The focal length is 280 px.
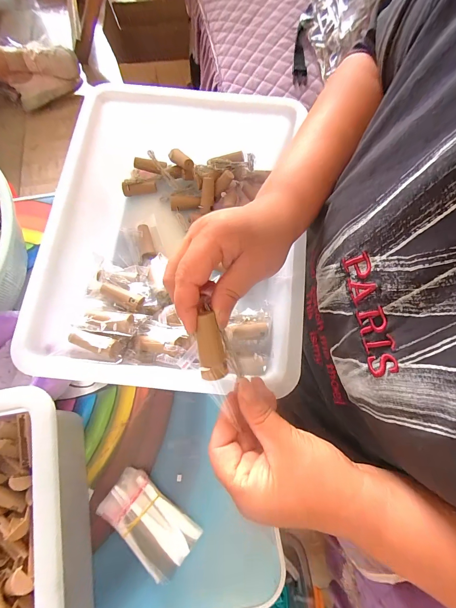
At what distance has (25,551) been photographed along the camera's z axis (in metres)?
0.255

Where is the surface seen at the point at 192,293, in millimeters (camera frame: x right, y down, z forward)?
(-25, -7, 195)

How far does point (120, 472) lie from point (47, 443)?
122mm

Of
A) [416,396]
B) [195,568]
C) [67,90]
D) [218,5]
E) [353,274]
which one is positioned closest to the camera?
[416,396]

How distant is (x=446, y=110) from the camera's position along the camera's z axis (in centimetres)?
15.2

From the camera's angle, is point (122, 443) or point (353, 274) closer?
point (353, 274)

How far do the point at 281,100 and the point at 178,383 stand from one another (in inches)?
14.38

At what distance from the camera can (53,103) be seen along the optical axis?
3.791ft

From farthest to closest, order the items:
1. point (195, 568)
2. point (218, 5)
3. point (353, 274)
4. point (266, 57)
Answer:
point (218, 5)
point (266, 57)
point (195, 568)
point (353, 274)

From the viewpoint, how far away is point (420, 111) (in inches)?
6.60

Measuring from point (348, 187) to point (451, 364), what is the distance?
13.9 centimetres

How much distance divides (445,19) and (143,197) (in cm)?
38.3

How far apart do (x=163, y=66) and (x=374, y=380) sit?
4.216ft

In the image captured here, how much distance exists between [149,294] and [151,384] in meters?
0.117

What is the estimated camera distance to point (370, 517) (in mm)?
175

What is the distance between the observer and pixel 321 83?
594mm

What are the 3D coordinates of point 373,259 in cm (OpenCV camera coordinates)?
(9.8, -3.0, 19.0)

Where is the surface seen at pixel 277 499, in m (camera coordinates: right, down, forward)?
(0.032, 0.125, 0.179)

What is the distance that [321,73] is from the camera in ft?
1.924

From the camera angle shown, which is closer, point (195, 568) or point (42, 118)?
point (195, 568)

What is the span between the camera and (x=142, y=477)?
340mm

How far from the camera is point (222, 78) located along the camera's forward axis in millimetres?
623
